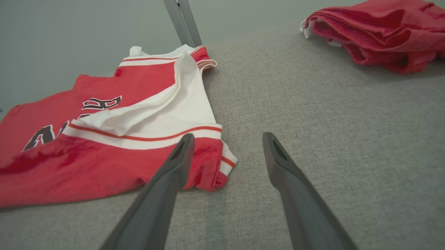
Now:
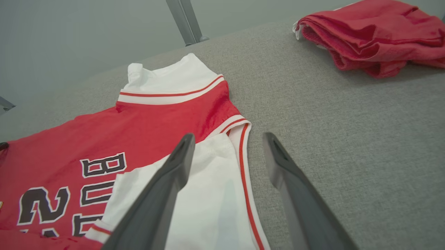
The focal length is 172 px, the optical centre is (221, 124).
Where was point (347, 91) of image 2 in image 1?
[370, 87]
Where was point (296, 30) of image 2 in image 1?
[305, 28]
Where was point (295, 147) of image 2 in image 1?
[317, 151]
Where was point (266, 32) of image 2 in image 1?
[271, 33]
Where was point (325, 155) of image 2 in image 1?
[356, 160]
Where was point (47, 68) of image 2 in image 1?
[43, 74]
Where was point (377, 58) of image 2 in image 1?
[406, 47]
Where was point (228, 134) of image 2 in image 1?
moved
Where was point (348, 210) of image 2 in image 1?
[395, 231]
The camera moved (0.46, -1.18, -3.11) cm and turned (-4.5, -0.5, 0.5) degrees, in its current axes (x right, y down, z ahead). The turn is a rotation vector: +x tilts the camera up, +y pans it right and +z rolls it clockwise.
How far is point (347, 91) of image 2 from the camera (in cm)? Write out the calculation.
Match in image 1: (370, 87)
Lens distortion: too large to triangulate
Depth by eye ~ 18.5 cm
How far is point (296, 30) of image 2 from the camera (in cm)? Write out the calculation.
Match in image 1: (305, 28)
Lens distortion: small
Without the rotation = (305, 28) rotated by (4.5, 0.5, -0.5) degrees = (310, 8)
Disparity in y = 8 - 30 = -22 px
Pixels from centre = 8 - 124 = -116 px
Depth = (focal length * move down - pixels from centre * move ahead) / disparity = (172 * (-1.18) - (-116) * (-3.11)) / (-22) = (-202.96 - 360.76) / (-22) = -563.72 / (-22) = 25.6 cm
